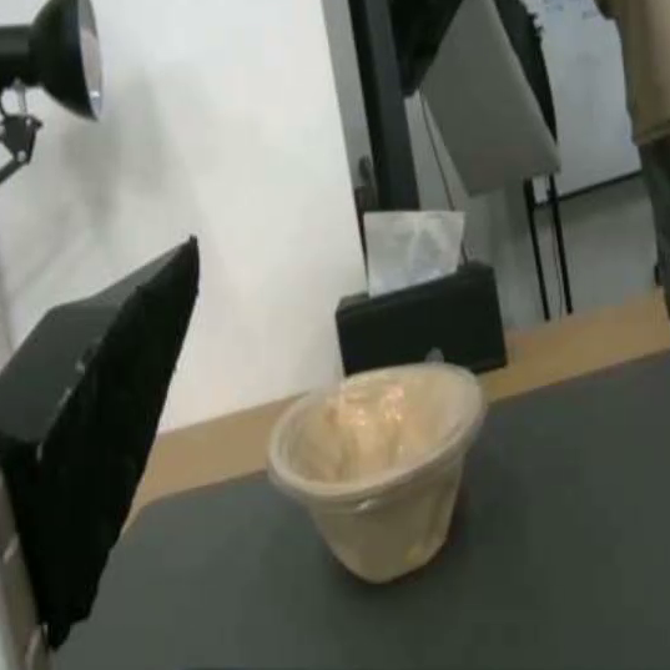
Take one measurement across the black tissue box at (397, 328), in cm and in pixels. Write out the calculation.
True size ≈ 19.4 cm
Endpoints: (338, 338), (500, 313)
Size in the image = √((500 - 338)² + (338 - 313)²) = 164 px
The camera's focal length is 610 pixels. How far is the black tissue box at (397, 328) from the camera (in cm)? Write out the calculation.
Depth = focal length · true size / size in the image = 610 · 19.4 / 164 = 72.2 cm
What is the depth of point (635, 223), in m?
3.031
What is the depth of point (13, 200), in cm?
94.9
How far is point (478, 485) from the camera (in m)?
0.482
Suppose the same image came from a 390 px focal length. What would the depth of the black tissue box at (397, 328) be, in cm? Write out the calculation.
Depth = focal length · true size / size in the image = 390 · 19.4 / 164 = 46.1 cm
